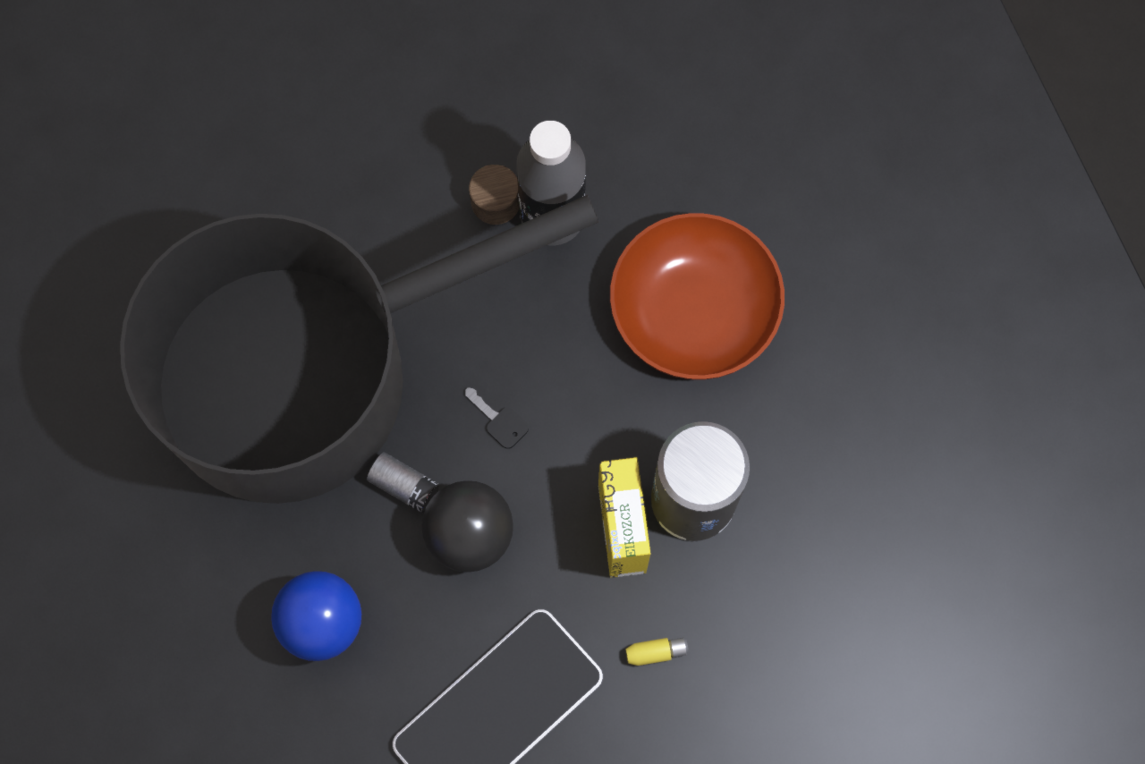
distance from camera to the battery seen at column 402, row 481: 1.40 m
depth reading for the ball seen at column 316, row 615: 1.33 m
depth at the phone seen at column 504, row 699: 1.37 m
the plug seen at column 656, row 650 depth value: 1.37 m
